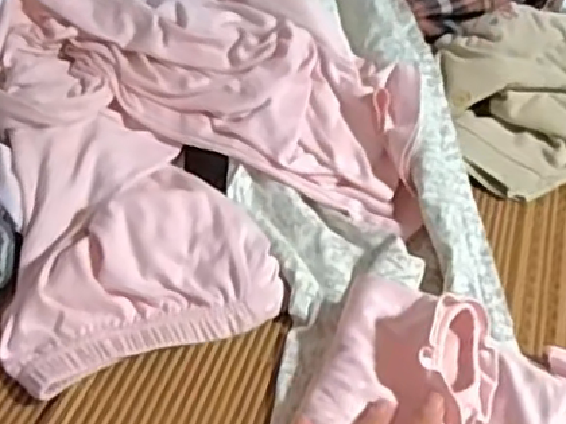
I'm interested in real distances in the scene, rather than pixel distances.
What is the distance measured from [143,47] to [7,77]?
11.5 cm

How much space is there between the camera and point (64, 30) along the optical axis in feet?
2.302

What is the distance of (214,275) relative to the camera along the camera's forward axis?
1.942 feet

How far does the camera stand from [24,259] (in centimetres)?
58.8

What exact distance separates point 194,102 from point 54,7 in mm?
147

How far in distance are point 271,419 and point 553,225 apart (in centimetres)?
30.6

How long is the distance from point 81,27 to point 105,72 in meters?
0.045

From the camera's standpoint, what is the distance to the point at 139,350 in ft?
1.806

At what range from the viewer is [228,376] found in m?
0.556

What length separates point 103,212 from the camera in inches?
23.14

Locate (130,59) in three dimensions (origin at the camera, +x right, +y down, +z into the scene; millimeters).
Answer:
(-129, -128, 703)

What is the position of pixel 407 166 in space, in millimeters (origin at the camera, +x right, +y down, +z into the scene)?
(100, -37, 678)

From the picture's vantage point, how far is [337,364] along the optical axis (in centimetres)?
53.3

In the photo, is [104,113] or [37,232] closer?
[37,232]

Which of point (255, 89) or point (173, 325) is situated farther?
point (255, 89)

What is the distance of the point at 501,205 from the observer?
701mm

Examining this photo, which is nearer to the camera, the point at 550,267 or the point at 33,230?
the point at 33,230

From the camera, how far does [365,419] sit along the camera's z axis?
508 millimetres

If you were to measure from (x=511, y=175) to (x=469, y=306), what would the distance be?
8.12 inches

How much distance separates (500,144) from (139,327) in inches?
14.48

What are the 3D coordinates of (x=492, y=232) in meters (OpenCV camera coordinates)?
(0.168, 0.016, 0.679)
